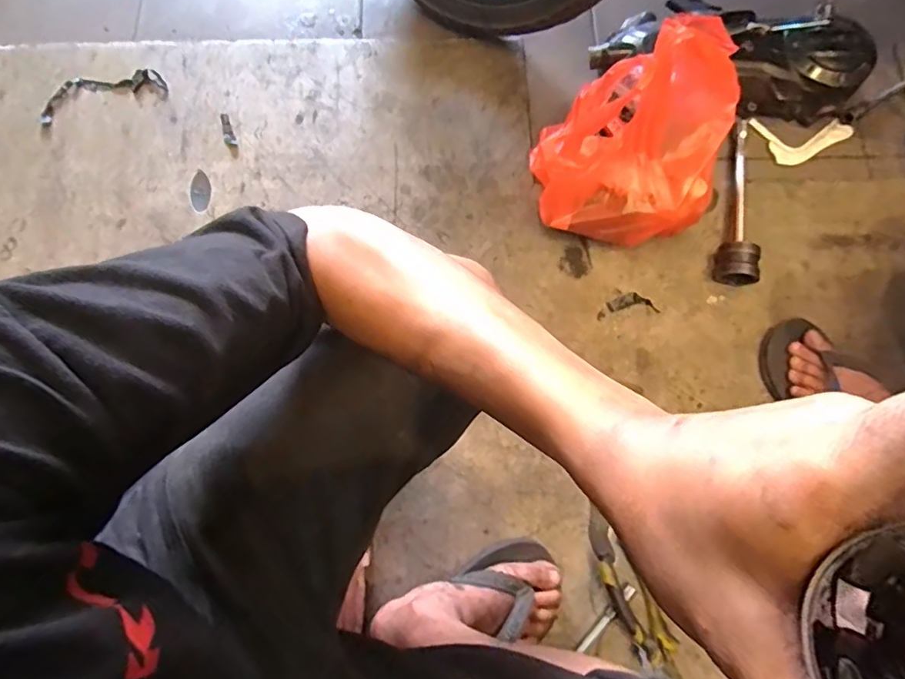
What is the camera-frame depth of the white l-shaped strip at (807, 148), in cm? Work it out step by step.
Opposite edges: (749, 126), (853, 127)
Real size parallel to the image plane ≈ 16.5 cm
Size in the image = √((853 − 749)² + (127 − 126)²) = 104 px
Focal length ≈ 530 px
Distance from the camera = focal length × real size / size in the image = 530 × 16.5 / 104 = 84.1 cm
